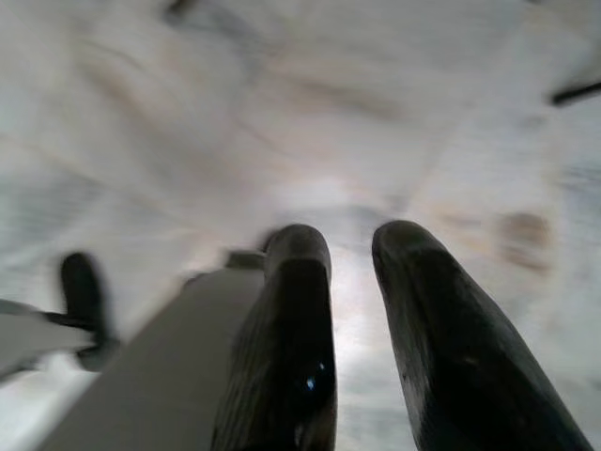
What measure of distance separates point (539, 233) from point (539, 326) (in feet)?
0.528

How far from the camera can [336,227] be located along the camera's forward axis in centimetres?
61.6

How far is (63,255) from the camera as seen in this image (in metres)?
0.619

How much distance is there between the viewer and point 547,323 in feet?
2.116

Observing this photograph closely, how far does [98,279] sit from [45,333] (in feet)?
0.477

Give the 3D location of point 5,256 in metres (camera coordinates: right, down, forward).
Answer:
(-0.489, 0.056, 0.619)

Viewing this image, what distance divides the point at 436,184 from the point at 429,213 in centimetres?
4.9

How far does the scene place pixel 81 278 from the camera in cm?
60.7

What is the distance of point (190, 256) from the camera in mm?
618

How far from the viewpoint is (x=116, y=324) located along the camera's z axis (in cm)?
62.5

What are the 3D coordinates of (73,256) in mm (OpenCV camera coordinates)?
(-375, 58, 617)

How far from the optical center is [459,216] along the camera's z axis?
2.036 feet

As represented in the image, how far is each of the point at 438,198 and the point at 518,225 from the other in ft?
0.478

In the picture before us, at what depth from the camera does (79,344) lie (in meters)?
0.537

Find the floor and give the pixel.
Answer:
[281,114]
